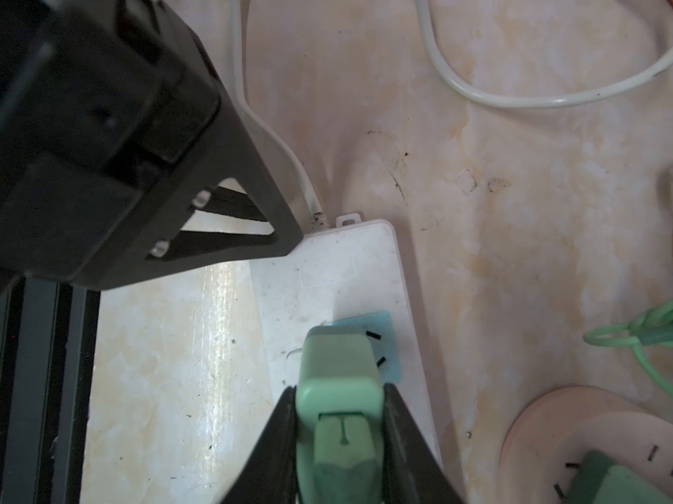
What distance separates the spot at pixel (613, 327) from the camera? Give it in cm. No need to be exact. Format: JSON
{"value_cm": 17}

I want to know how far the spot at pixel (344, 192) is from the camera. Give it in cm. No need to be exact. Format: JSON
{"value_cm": 18}

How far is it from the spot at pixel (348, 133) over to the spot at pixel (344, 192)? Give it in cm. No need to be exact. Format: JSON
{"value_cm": 4}

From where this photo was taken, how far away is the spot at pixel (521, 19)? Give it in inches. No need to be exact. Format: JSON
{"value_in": 7}

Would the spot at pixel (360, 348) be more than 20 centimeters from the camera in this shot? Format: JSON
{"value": false}

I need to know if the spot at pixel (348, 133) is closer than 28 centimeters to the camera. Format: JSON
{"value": true}

